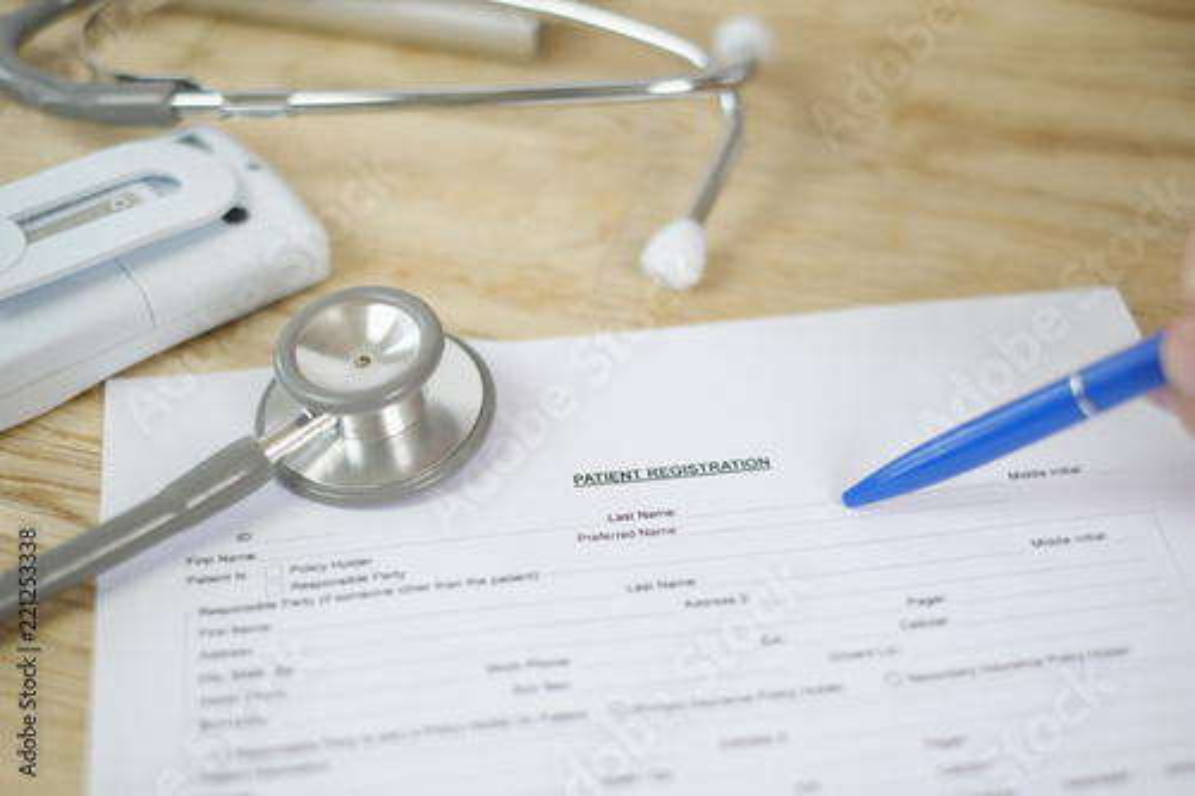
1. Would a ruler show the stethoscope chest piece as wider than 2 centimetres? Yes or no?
Yes
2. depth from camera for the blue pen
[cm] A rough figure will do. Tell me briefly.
36 centimetres or so.
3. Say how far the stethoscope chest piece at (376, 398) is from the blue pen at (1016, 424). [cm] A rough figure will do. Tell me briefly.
About 12 centimetres apart.
